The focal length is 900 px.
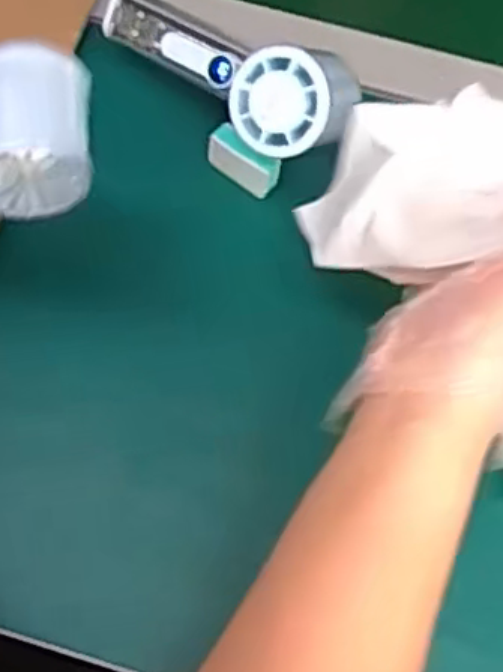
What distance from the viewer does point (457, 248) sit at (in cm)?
40.8

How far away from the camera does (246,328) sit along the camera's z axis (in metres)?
0.480

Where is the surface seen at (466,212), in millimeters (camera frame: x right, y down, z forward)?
(95, -56, 405)

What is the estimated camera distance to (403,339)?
0.354 metres

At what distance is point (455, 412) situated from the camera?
35.2 cm

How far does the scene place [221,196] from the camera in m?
0.506

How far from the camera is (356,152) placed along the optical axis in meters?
0.433

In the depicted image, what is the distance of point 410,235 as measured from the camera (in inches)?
16.36

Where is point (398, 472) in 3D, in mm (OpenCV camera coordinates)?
(57, 53, 361)

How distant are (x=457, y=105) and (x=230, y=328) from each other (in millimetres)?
164

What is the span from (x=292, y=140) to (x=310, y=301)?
0.085 meters

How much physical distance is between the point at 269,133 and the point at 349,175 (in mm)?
60

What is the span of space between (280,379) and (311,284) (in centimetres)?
5.5

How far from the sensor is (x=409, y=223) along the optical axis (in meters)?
0.415

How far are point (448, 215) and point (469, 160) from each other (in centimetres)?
2.6

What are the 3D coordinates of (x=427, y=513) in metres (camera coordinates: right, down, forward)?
(0.067, 0.067, 0.355)

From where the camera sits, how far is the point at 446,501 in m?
0.354
